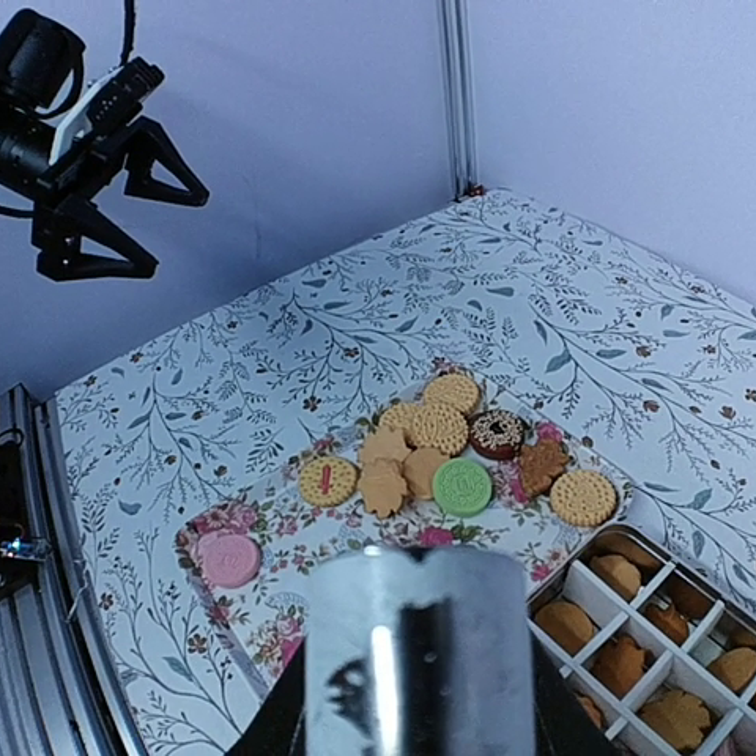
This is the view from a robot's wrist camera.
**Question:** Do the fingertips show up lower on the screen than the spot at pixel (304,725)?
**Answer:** No.

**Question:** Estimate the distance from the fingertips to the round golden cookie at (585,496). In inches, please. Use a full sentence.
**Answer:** The separation between the fingertips and the round golden cookie at (585,496) measures 11.8 in.

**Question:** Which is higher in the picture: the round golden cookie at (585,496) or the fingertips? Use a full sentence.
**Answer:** In the picture, the round golden cookie at (585,496) appears higher than the fingertips.

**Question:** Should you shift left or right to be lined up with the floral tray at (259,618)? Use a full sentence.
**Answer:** Relative to the gripper, the floral tray at (259,618) is on the left.

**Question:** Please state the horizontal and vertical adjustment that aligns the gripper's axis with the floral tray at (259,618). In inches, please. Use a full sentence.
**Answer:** Aligning the claw with the floral tray at (259,618) in the gripper frame takes 4.2 in to the left and 8.0 in down.

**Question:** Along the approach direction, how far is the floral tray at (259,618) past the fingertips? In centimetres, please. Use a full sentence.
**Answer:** The along-axis distance from the fingertips to the floral tray at (259,618) works out to 16.8 cm.

